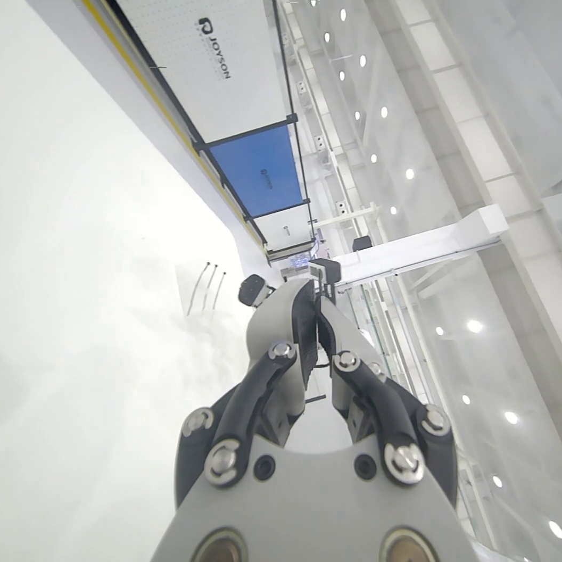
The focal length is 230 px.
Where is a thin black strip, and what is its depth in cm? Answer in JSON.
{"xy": [292, 117], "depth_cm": 195.4}
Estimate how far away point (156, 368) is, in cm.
28.6
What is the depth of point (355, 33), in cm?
472.3
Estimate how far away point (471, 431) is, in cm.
416.4
